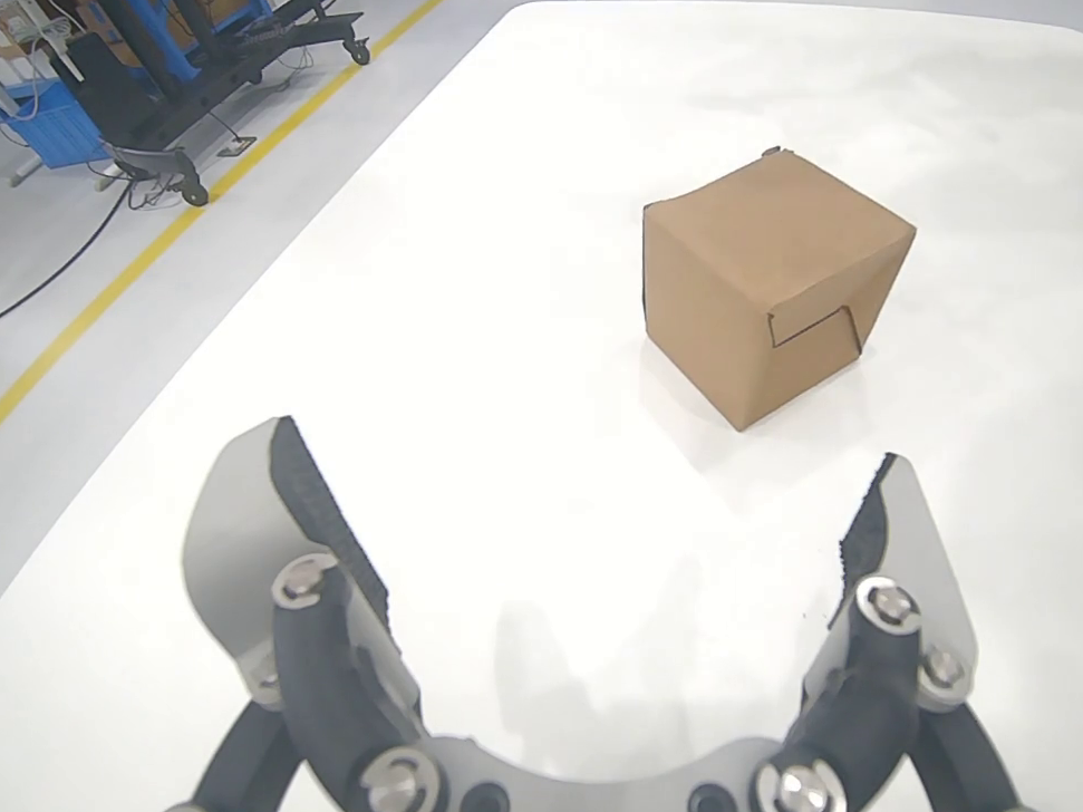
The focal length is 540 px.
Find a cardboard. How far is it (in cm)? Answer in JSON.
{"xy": [770, 271], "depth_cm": 21.0}
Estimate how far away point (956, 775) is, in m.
0.072
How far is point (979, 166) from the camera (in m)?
0.359
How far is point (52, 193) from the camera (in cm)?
197.1
